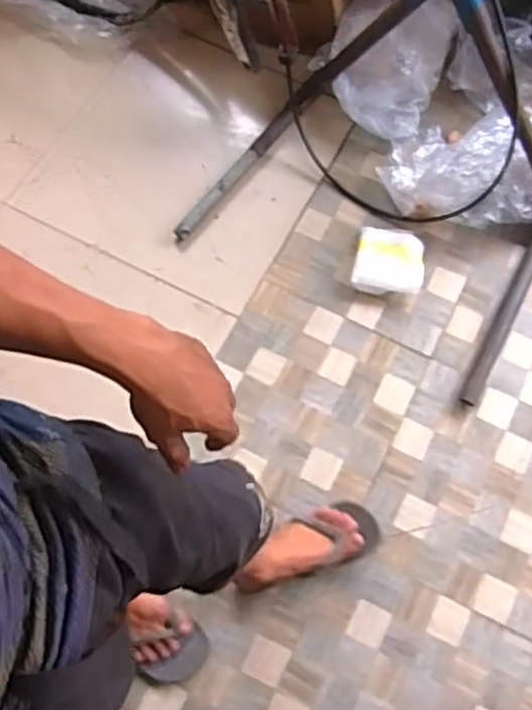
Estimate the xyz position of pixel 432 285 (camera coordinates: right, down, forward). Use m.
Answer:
(0.372, -0.157, 1.486)

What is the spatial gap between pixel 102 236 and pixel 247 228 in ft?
1.035

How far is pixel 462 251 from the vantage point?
1.504 metres

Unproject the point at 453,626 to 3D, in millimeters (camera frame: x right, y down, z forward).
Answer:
(355, 492, 1311)

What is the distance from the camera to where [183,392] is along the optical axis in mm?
572

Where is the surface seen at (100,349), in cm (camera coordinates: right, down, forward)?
(-11.3, -0.8, 53.2)

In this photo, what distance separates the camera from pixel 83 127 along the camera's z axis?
1689 millimetres

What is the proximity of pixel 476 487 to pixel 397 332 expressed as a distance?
357 millimetres

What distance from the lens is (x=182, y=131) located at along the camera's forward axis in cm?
167.2

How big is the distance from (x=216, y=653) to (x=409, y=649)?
0.346m

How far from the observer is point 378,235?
1.505 m

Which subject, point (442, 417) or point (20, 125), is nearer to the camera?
point (442, 417)

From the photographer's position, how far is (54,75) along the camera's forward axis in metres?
1.756

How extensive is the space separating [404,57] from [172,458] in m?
1.288

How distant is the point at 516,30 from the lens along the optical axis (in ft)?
4.662

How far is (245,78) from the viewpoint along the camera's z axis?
1.735 metres

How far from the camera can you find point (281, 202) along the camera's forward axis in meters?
1.579

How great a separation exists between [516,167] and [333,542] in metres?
0.863

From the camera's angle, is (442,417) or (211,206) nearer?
(442,417)

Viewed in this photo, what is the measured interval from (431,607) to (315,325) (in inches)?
23.43
